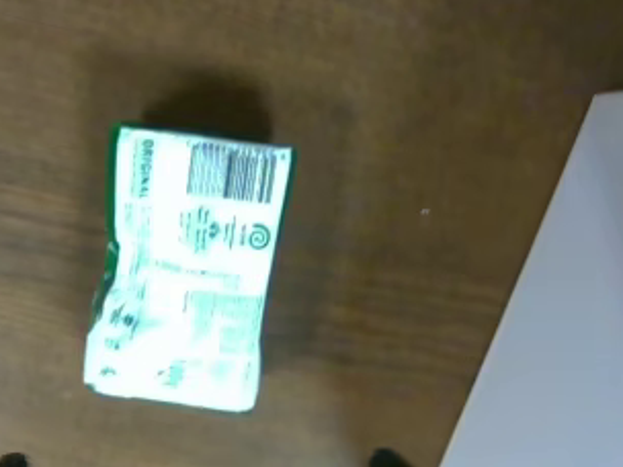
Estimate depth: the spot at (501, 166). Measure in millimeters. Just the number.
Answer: 239
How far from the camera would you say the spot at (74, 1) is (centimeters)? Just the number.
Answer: 20.9
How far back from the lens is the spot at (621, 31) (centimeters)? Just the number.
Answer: 23.8
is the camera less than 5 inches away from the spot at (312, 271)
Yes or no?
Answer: No.
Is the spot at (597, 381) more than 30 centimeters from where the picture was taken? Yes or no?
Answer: No.
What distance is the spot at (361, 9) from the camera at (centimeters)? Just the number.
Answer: 22.4
